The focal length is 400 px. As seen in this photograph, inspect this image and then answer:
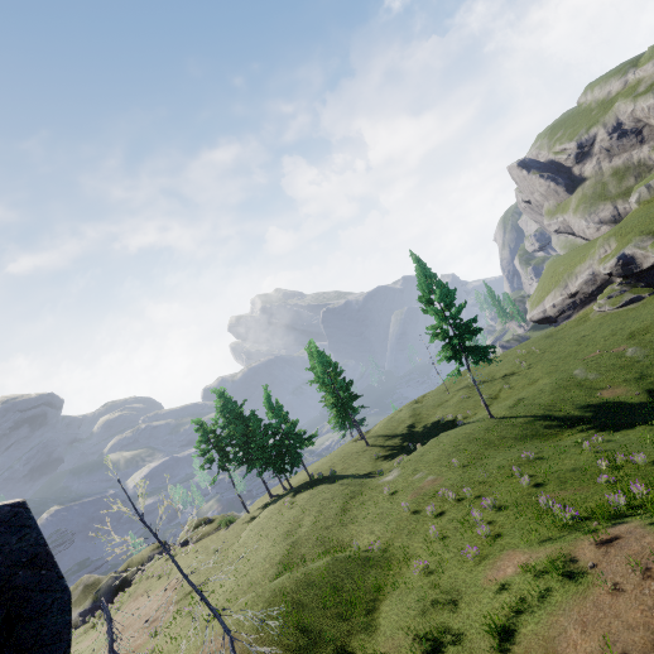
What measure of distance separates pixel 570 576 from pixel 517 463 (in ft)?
37.8

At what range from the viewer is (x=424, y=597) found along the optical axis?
16.5 metres

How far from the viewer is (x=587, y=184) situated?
211 ft

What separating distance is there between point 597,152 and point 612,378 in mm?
50386

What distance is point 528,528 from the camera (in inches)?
671

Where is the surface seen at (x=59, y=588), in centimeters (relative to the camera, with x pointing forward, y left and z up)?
(497, 295, -289)

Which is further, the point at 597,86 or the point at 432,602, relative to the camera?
the point at 597,86

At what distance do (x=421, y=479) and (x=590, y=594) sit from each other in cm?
1624

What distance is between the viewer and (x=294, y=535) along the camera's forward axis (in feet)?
95.8

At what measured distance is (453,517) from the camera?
21.4m

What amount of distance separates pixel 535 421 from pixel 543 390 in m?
6.17

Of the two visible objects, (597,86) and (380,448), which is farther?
(597,86)

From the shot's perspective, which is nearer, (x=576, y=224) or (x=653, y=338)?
(x=653, y=338)

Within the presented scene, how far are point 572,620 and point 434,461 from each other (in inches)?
707

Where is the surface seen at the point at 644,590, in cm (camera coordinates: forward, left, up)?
(1099, -872, -718)

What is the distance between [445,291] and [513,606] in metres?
22.5

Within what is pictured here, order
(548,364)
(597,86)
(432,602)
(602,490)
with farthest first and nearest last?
(597,86) → (548,364) → (602,490) → (432,602)

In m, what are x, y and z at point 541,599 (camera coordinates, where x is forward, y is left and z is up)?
(12.89, -6.78, -8.51)

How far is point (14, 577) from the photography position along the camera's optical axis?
4.81m

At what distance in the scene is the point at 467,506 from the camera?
21.5 metres

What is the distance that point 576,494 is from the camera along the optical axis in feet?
59.9

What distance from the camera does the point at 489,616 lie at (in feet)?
45.1

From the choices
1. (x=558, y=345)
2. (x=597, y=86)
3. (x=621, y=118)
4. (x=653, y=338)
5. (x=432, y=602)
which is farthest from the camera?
(x=597, y=86)
